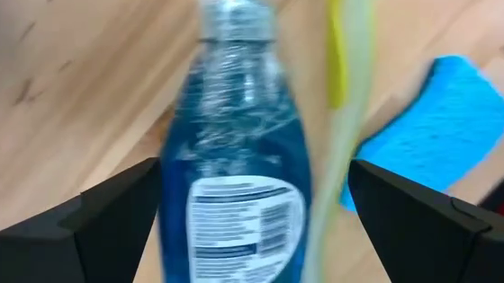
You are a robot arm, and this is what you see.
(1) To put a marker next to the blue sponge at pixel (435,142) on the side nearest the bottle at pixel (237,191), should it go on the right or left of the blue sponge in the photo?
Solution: left
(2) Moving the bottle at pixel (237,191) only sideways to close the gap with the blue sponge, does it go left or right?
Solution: right
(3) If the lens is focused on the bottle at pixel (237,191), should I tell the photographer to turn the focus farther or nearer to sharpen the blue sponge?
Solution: farther
